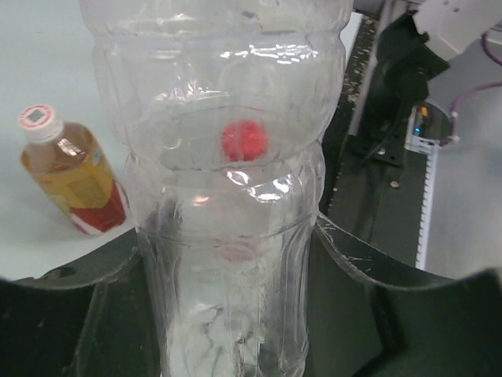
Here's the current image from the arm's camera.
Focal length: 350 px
Q: Give me the width of the amber bottle @ [75, 182], please. [millimetres] Format: JSON
A: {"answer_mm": 70}
Q: How far from the camera would you say the amber bottle @ [75, 182] is? [millimetres] Format: JSON
A: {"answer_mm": 333}
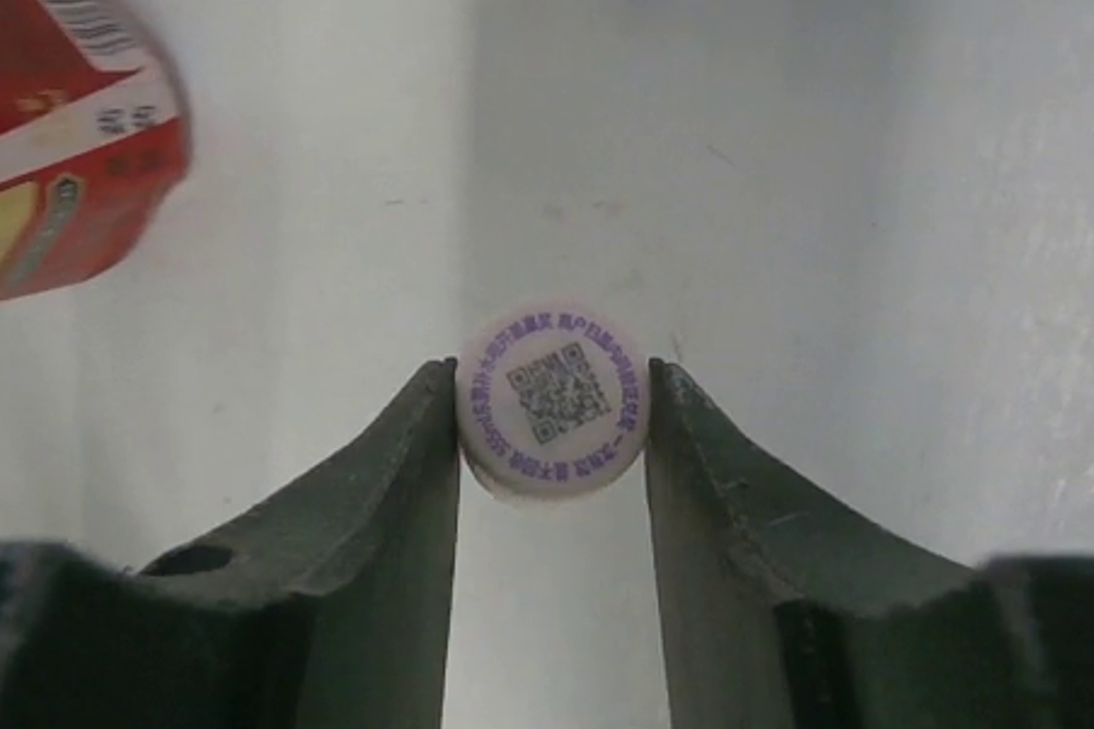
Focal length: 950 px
Q: Give me the width of the loose white cap @ [553, 400], please. [millimetres] Format: JSON
A: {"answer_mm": 27}
Q: How far from the camera would you say the loose white cap @ [553, 400] is? [millimetres] Format: JSON
A: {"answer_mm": 132}
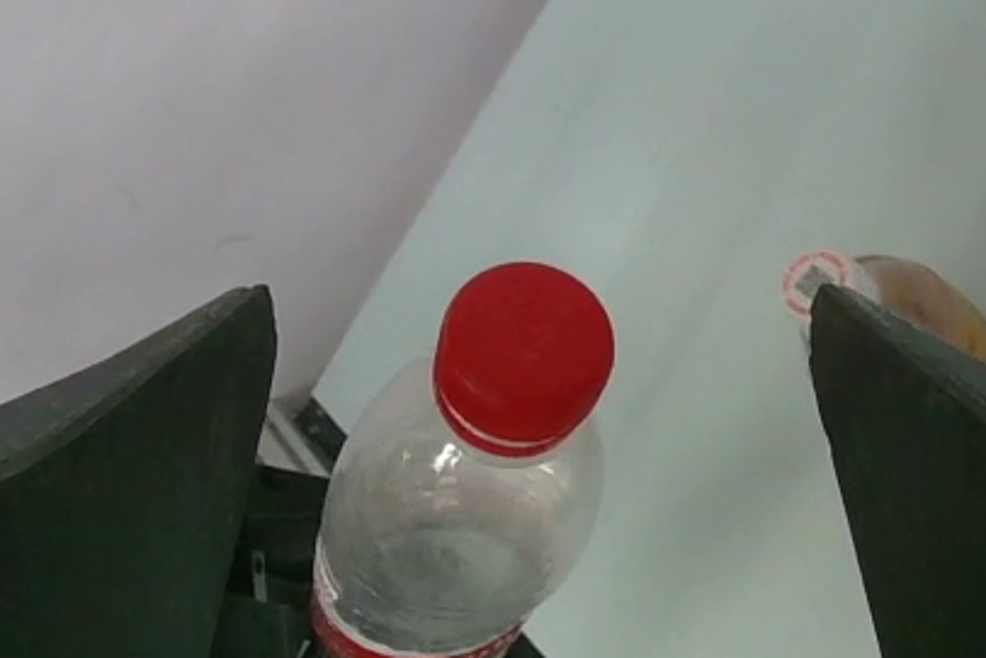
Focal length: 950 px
Q: Give me the width of the round red plastic screw cap @ [528, 353], please. [millimetres] Format: JSON
A: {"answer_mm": 29}
Q: How far from the camera would you say the round red plastic screw cap @ [528, 353] is? [millimetres] Format: JSON
A: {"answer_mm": 161}
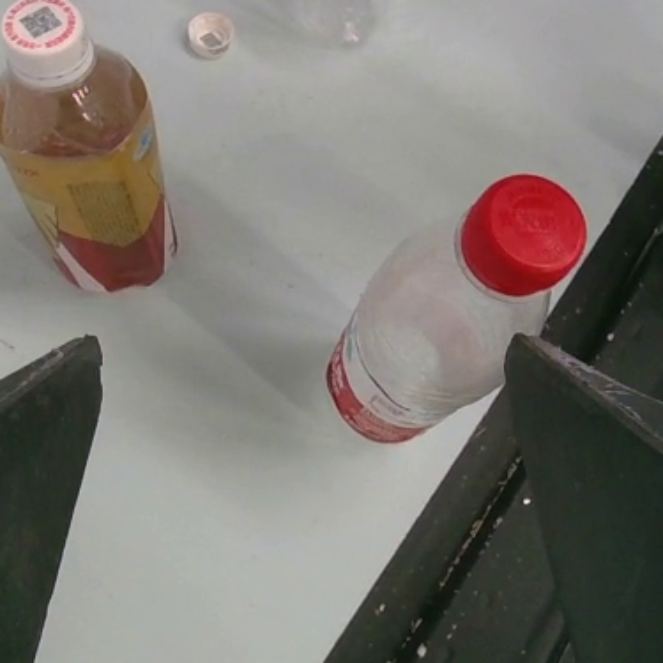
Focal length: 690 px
Q: Give me the width of the loose cap @ [209, 32], please. [millimetres] Format: JSON
A: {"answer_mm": 32}
Q: How far from the camera would you say the loose cap @ [209, 32] is? [millimetres] Format: JSON
A: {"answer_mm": 477}
